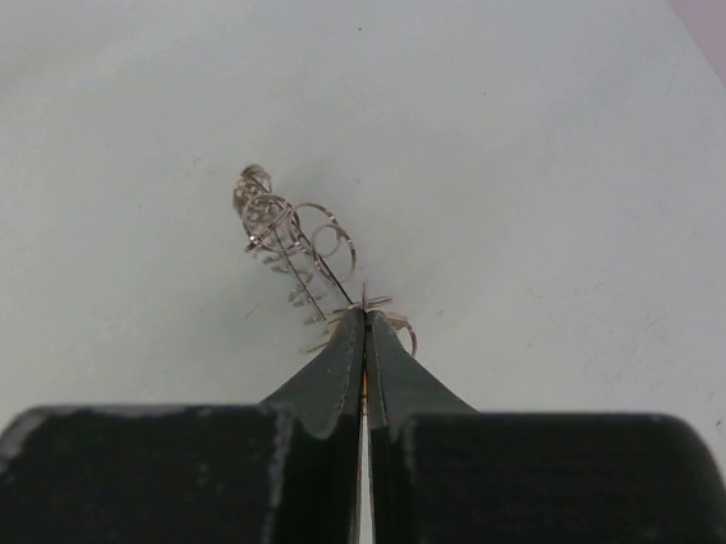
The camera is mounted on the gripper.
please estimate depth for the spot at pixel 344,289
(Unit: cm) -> 33.2 cm
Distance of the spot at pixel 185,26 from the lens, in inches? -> 12.6 in
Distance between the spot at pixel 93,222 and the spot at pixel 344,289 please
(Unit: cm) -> 15.6 cm
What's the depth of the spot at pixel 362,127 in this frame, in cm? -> 34.9 cm
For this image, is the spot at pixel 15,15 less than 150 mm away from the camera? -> No
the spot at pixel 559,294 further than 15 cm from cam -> Yes
